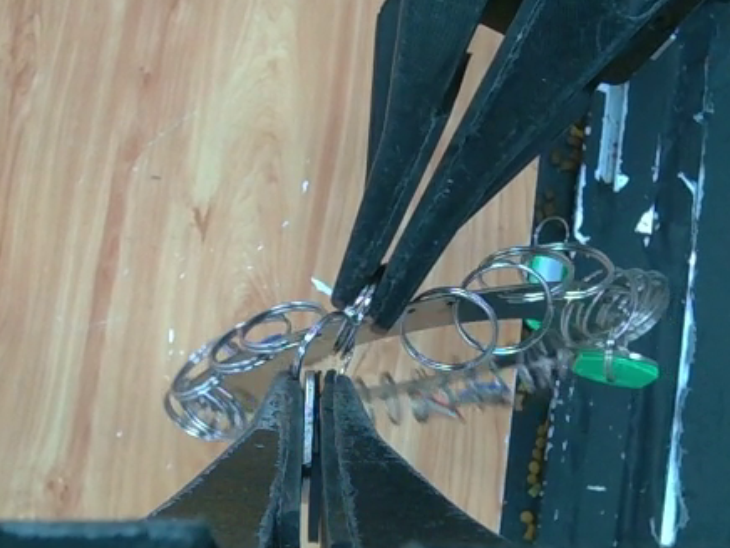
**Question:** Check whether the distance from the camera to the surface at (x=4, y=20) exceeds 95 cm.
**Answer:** no

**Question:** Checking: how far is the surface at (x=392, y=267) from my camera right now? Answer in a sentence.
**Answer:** The camera sees the surface at (x=392, y=267) at a depth of 14.5 cm.

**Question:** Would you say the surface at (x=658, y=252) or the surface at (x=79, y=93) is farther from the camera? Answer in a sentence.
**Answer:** Given the surface at (x=658, y=252) and the surface at (x=79, y=93), the farther one from the lens is the surface at (x=79, y=93).

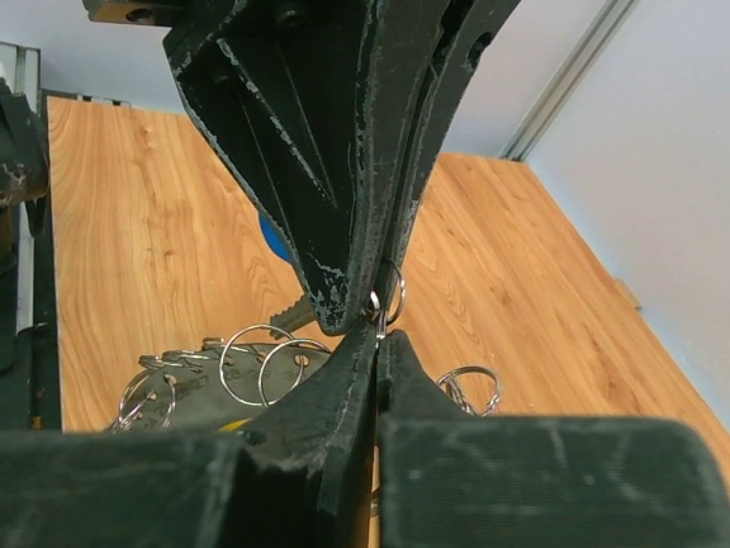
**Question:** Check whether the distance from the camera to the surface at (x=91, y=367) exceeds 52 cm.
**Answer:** no

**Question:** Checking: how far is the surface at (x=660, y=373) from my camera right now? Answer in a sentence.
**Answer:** The camera sees the surface at (x=660, y=373) at a depth of 67.3 cm.

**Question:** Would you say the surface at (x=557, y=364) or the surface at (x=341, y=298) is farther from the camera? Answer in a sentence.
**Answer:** Given the surface at (x=557, y=364) and the surface at (x=341, y=298), the farther one from the lens is the surface at (x=557, y=364).

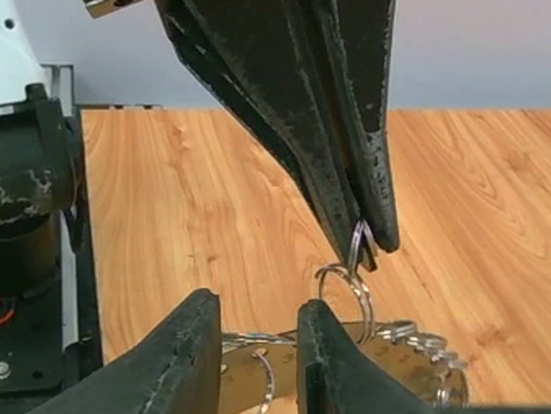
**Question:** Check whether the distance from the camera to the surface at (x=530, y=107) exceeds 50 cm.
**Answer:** yes

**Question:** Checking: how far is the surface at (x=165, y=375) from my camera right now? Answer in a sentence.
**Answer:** The camera sees the surface at (x=165, y=375) at a depth of 9.8 cm.

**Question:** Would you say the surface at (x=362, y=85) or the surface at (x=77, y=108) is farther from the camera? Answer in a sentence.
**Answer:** Given the surface at (x=362, y=85) and the surface at (x=77, y=108), the farther one from the lens is the surface at (x=77, y=108).

